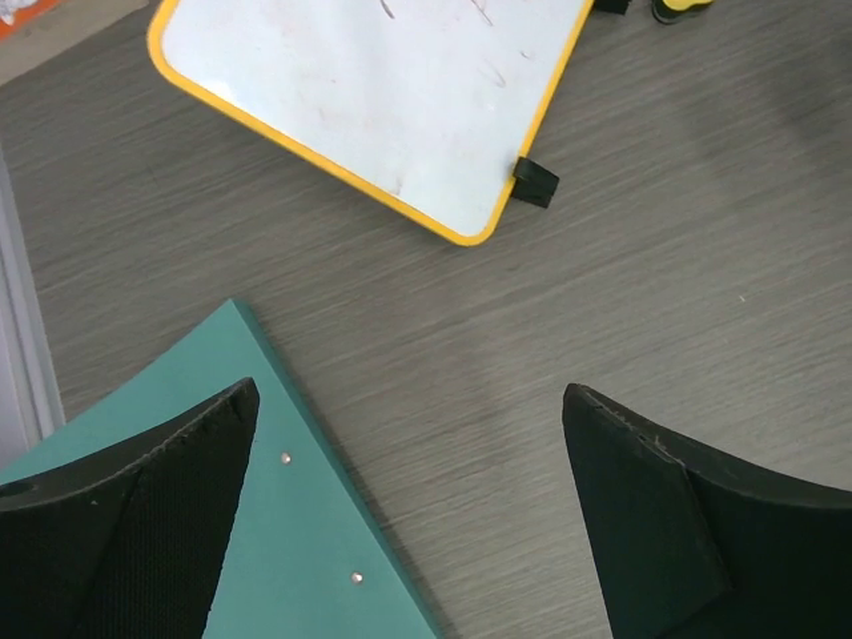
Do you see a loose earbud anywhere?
No.
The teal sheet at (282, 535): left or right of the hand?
Left.
